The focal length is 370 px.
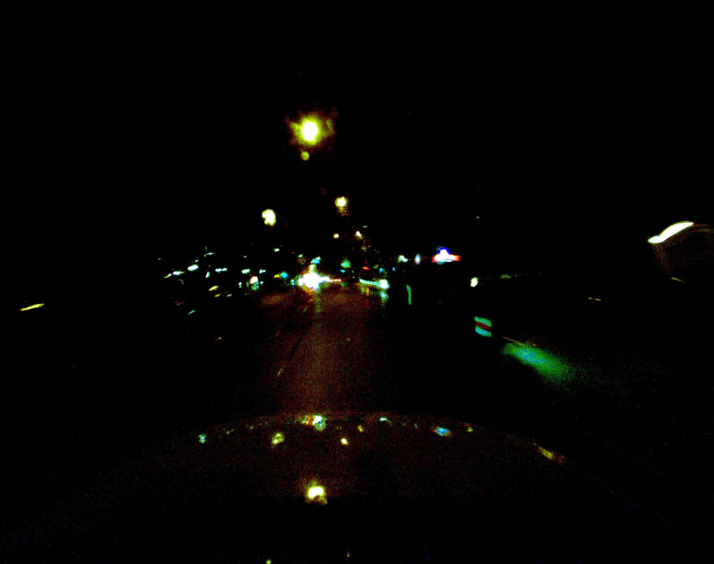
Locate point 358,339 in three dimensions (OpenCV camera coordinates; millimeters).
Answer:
(28, 1321, 8595)

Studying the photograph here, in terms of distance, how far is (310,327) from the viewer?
10.7 meters

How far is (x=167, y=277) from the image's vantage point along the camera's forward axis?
3086 centimetres

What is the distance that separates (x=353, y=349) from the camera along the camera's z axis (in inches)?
293

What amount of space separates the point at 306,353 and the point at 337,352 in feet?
2.02

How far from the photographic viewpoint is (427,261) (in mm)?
33596

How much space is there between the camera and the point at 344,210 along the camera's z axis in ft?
134

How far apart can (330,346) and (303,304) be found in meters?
11.6

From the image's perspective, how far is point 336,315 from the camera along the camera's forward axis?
1361cm

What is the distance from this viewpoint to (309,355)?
7.01 metres

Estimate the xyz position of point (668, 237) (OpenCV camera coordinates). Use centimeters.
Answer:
(1159, -166, 1446)

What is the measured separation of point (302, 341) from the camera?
8432 millimetres

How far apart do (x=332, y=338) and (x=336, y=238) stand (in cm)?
4646

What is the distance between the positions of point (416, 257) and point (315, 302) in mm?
22386

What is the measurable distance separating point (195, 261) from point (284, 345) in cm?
5670

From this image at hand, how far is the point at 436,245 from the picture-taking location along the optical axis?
33.5 meters

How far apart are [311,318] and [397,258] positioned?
3046 centimetres

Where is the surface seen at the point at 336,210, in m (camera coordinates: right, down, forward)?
(-2.66, -8.97, 46.39)
